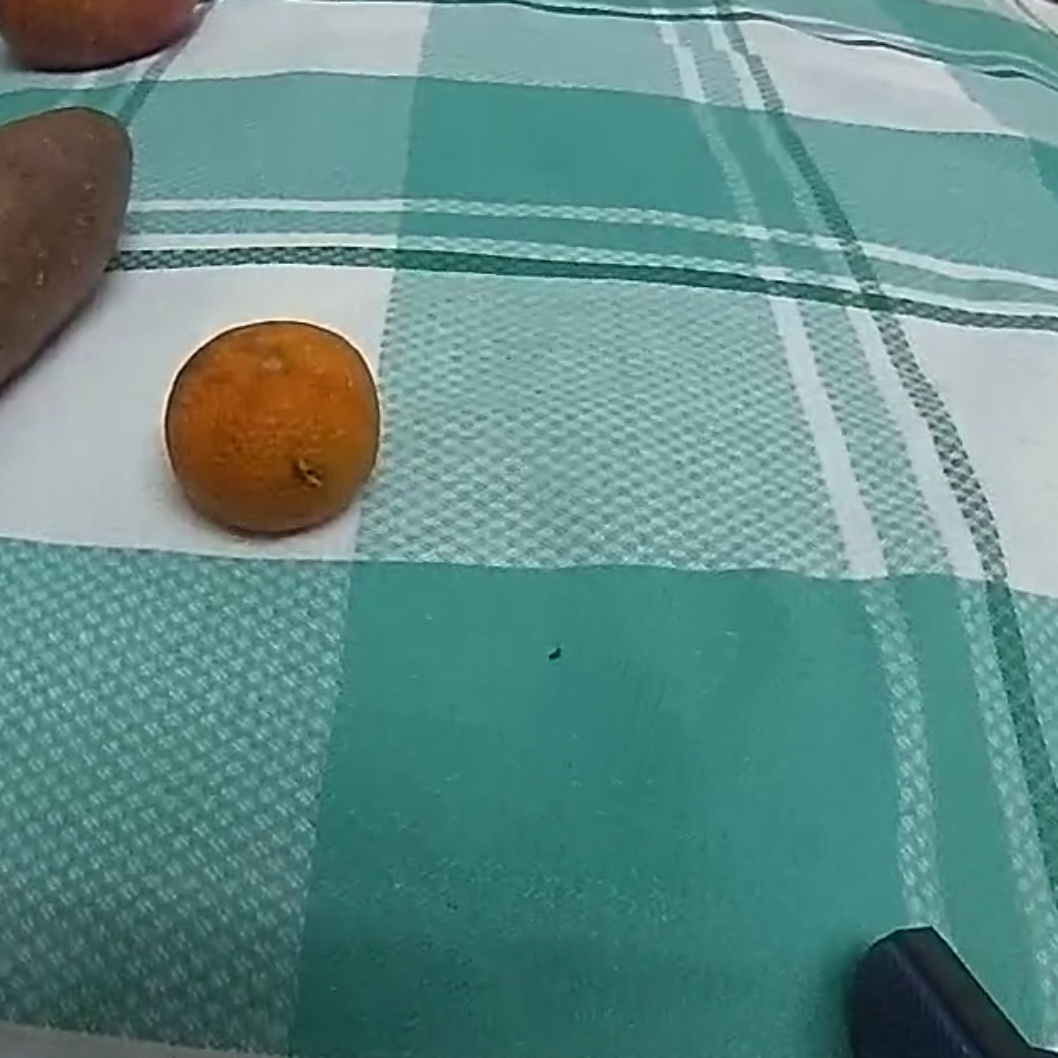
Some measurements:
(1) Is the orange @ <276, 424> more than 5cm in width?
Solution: No
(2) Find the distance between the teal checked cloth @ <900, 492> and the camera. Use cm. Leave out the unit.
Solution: 15.8
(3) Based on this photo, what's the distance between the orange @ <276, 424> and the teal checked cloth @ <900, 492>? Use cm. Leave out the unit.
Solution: 10.2
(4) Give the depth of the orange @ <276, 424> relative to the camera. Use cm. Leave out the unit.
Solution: 14.0
